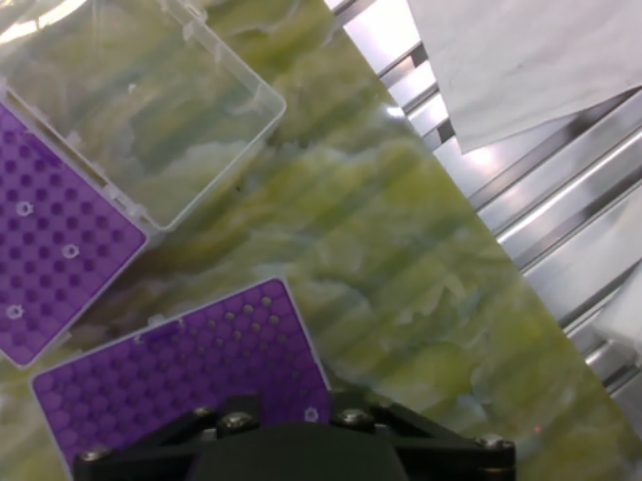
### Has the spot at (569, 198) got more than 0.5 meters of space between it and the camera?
No.

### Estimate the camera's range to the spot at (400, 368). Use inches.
~12.5 inches.

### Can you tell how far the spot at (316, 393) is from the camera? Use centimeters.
~27.0 centimeters.

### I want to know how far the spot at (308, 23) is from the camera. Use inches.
~12.2 inches.

